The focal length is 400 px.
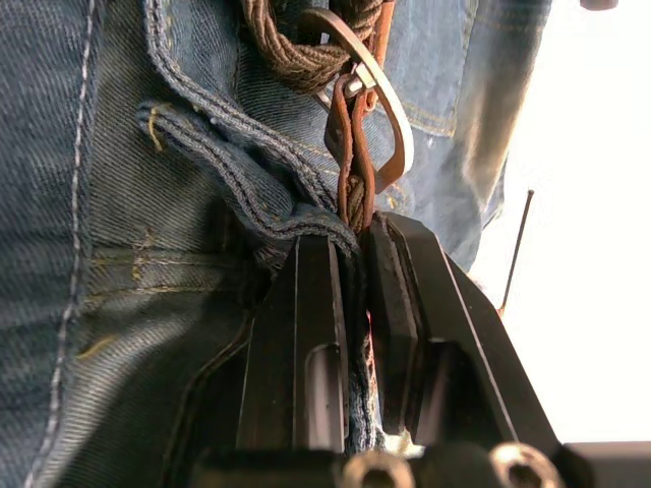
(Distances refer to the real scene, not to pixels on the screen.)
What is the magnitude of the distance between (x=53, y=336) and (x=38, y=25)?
55 mm

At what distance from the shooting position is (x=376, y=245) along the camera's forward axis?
77 millimetres

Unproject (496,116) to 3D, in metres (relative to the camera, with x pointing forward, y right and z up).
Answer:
(0.296, 0.126, 0.090)

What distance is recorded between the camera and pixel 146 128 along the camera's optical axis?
8.0 cm

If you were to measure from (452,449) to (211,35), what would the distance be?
91 millimetres

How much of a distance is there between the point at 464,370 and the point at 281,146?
0.189 ft

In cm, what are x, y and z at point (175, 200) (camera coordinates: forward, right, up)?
(9.0, -3.5, 0.8)

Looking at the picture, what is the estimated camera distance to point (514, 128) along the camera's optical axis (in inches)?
11.92

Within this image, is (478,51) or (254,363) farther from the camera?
(478,51)

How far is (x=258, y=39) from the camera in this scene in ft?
0.286

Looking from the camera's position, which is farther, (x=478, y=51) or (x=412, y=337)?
(x=478, y=51)

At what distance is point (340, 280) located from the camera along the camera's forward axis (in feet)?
0.264

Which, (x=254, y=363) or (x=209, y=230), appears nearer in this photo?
(x=254, y=363)

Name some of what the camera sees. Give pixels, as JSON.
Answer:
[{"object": "silver buckle", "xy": [395, 121]}]

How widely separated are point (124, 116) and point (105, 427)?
61 mm

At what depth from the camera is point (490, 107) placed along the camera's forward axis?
0.293m

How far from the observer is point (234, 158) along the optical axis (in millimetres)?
83

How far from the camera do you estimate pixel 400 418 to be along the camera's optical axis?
0.067 m
